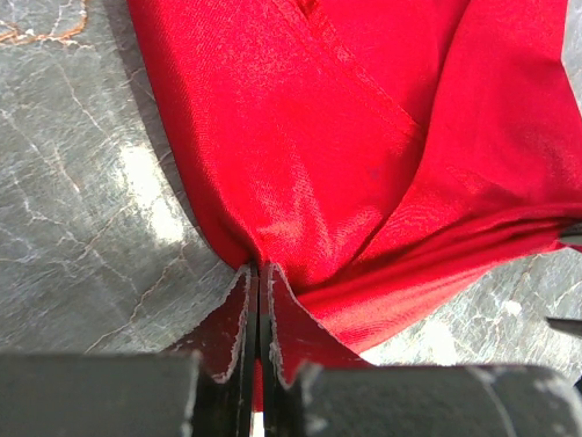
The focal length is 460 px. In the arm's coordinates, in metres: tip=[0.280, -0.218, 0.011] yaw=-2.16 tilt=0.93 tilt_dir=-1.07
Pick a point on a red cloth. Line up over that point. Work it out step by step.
Red cloth: at (370, 115)
Spot straight below the gripper: (250, 272)
Error right in the image ≈ 0.054 m
Error up in the image ≈ 0.056 m
Image right, in the arm's axes = (cos(yaw), sin(yaw)) = (cos(-2.16), sin(-2.16)) = (-0.556, -0.831)
Image up, in the arm's axes = (-sin(yaw), cos(yaw)) = (0.831, -0.556)
Move = error right × image right + error up × image up = 0.054 × (-0.556, -0.831) + 0.056 × (0.831, -0.556) = (0.017, -0.076) m
New position = tip + move = (0.280, -0.218) + (0.017, -0.076) = (0.297, -0.294) m
Length of the move = √(0.017² + (-0.076)²) = 0.078 m
Already lined up (within 0.02 m)? 0.078 ≥ 0.02, so no
